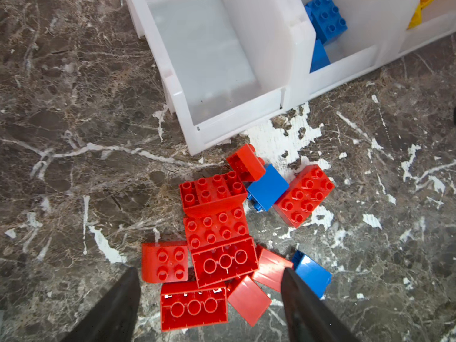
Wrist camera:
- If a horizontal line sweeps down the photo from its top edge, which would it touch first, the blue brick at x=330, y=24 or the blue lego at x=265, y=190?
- The blue brick
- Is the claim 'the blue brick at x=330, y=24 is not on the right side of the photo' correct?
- No
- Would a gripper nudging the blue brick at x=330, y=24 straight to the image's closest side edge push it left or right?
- Right
